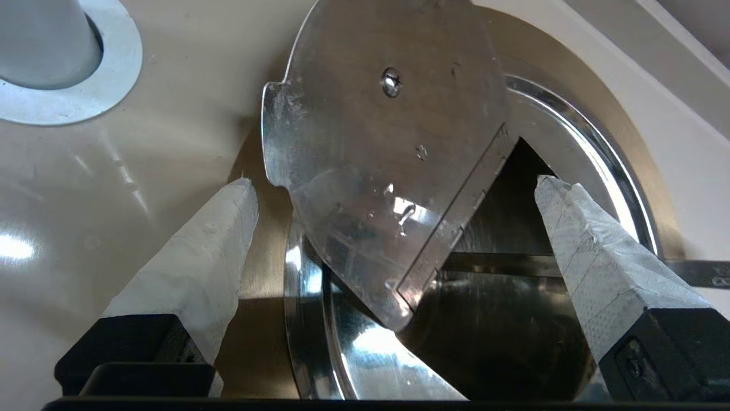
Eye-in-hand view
If you measured from the camera, how much farther would the point at (657, 60) be than the point at (603, 298) (inches)? Answer in JSON. Answer: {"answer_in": 7.2}
Find the depth of the point at (266, 57). Report lengths in inches. Answer in JSON. Answer: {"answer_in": 6.9}
Let me know whether the point at (248, 354) is farther from the camera than 4 inches. Answer in JSON. Answer: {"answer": true}
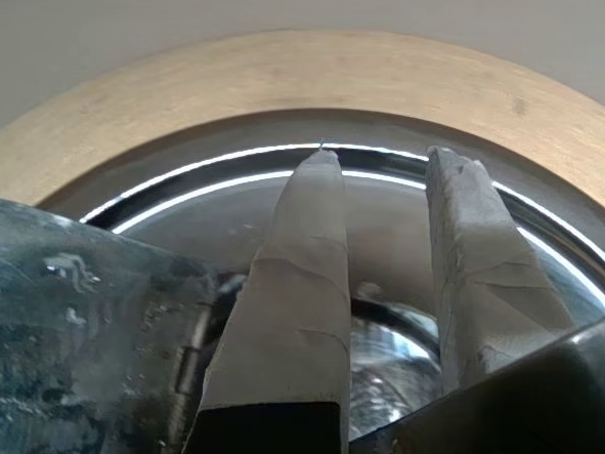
Find the depth of the point at (230, 221). Report lengths in inches. Answer in JSON. Answer: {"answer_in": 8.0}
Let me know whether the point at (111, 153) is farther from the camera than 20 inches. Answer in JSON. Answer: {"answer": false}
